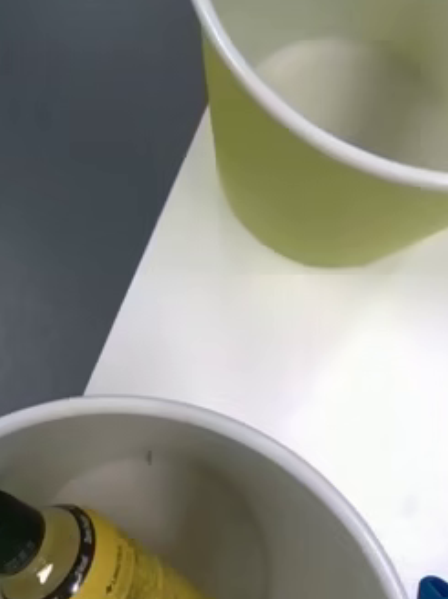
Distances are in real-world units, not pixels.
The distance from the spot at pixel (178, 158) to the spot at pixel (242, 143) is 16.9 cm.
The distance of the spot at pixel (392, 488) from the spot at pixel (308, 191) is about 23.2 cm.
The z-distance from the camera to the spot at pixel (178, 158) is 49.8 cm.
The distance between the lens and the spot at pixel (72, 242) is 48.5 cm.
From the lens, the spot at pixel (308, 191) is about 31.9 cm away.
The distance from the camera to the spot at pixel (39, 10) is 51.9 cm.
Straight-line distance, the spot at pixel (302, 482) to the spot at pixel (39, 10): 41.5 cm.
